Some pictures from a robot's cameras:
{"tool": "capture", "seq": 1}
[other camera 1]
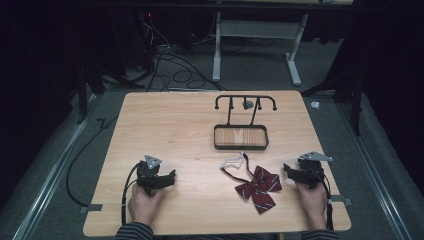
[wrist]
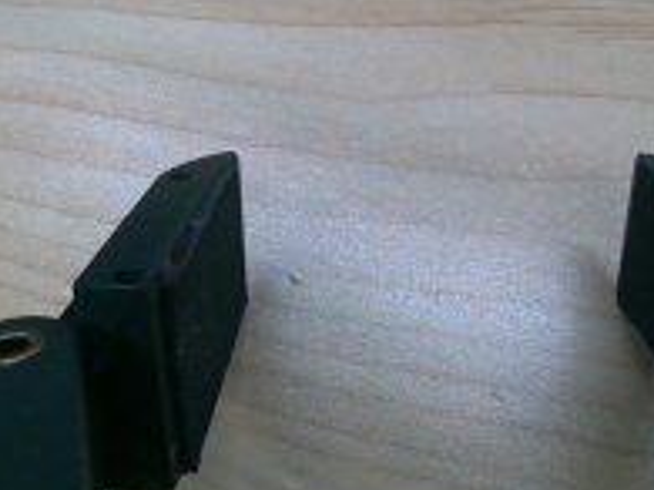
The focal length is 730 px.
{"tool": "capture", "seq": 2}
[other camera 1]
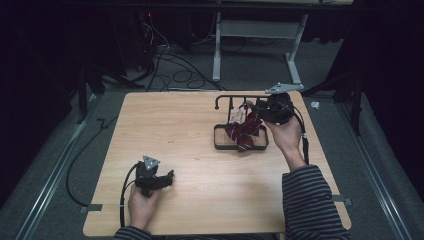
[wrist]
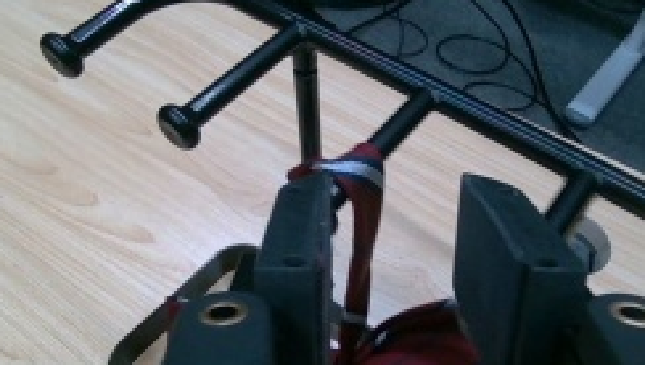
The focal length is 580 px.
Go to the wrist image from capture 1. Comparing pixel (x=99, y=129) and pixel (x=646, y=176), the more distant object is pixel (x=99, y=129).
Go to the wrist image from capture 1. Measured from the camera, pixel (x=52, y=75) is 12.9cm away.
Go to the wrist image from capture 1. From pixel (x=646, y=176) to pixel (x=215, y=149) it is 6.7cm.
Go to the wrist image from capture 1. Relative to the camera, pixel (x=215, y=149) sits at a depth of 12.1cm.
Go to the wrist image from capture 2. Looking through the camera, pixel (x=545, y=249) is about 7.9cm away.
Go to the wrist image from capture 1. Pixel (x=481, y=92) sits 12.3cm from the camera.
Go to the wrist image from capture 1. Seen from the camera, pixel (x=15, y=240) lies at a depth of 11.6cm.
